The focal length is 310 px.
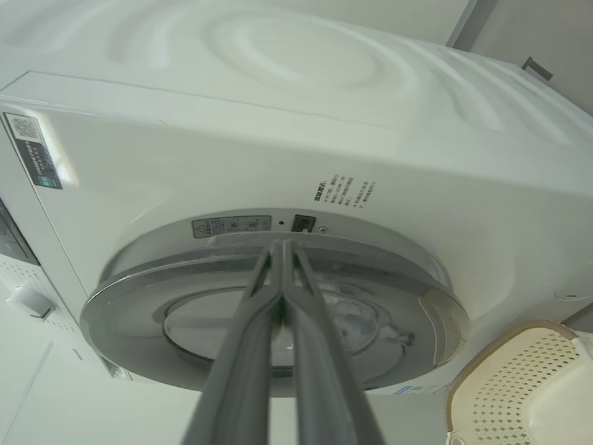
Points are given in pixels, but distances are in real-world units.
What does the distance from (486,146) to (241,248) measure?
21.3 cm

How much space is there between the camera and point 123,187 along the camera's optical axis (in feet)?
0.794

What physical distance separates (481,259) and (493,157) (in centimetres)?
10.6

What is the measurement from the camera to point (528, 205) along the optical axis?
26.1 centimetres

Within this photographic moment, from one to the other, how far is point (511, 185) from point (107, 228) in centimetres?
34.4

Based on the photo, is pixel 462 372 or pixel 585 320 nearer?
pixel 585 320

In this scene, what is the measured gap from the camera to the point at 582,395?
0.411 m

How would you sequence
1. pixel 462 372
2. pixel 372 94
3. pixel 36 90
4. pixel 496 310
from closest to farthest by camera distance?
1. pixel 36 90
2. pixel 372 94
3. pixel 496 310
4. pixel 462 372

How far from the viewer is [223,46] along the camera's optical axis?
289 millimetres

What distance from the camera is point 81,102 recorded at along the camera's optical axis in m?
0.195

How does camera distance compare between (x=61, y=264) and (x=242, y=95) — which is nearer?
(x=242, y=95)

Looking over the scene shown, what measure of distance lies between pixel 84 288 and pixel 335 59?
0.379 meters

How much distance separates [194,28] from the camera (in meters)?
0.308

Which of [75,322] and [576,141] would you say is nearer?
[576,141]

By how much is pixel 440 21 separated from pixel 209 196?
70.1cm

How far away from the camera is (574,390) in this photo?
0.418 meters

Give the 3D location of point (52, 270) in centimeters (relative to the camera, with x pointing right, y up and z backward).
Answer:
(-27.3, -5.3, -31.6)

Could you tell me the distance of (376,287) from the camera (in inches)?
10.26

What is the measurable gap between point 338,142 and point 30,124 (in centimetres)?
21.5

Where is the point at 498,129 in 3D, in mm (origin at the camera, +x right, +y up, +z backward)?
(182, 84, -294)

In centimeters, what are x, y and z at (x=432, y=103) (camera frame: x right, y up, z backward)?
(12.4, 10.9, -29.8)

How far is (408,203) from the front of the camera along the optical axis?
0.846 ft

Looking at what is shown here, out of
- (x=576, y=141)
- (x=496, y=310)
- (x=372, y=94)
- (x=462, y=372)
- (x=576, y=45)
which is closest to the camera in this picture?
(x=372, y=94)
